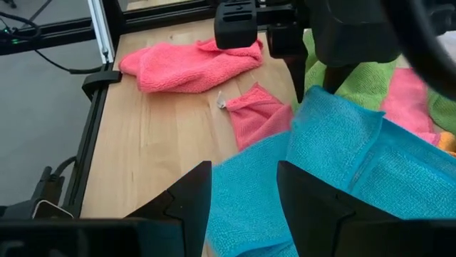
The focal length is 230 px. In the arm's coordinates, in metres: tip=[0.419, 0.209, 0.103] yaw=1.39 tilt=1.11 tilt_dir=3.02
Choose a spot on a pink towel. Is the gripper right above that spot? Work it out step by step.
Pink towel: at (184, 68)
Where the gripper would land: (253, 243)
Error right in the picture ≈ -0.083 m
Error up in the picture ≈ 0.229 m
Picture right, in the arm's axes = (cos(yaw), sin(yaw)) = (cos(1.39), sin(1.39)) = (0.180, 0.984)
Picture up, in the arm's axes = (-sin(yaw), cos(yaw)) = (-0.984, 0.180)
Move = error right × picture right + error up × picture up = -0.083 × (0.180, 0.984) + 0.229 × (-0.984, 0.180) = (-0.240, -0.040) m
Goal = tip + move = (0.419, 0.209) + (-0.240, -0.040) = (0.179, 0.169) m
Length of the move = √((-0.240)² + (-0.040)²) = 0.243 m
Lined up (within 0.02 m)? 0.243 ≥ 0.02, so no
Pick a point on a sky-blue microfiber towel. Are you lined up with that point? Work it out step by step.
Sky-blue microfiber towel: at (350, 147)
Where the gripper would land: (253, 243)
Error right in the picture ≈ 0.091 m
Error up in the picture ≈ 0.069 m
Picture right, in the arm's axes = (cos(yaw), sin(yaw)) = (cos(1.39), sin(1.39)) = (0.180, 0.984)
Picture up, in the arm's axes = (-sin(yaw), cos(yaw)) = (-0.984, 0.180)
Move = error right × picture right + error up × picture up = 0.091 × (0.180, 0.984) + 0.069 × (-0.984, 0.180) = (-0.052, 0.102) m
Goal = tip + move = (0.419, 0.209) + (-0.052, 0.102) = (0.367, 0.311) m
Length of the move = √((-0.052)² + 0.102²) = 0.114 m
Lined up (within 0.02 m)? 0.114 ≥ 0.02, so no
